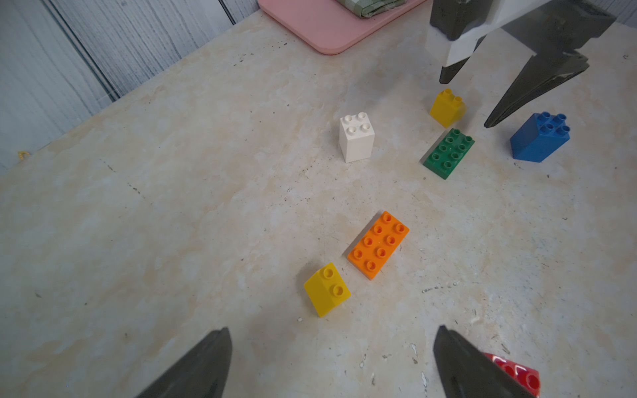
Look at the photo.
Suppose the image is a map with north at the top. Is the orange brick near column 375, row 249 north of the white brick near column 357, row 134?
no
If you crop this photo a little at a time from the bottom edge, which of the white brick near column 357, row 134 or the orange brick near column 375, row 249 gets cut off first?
the orange brick
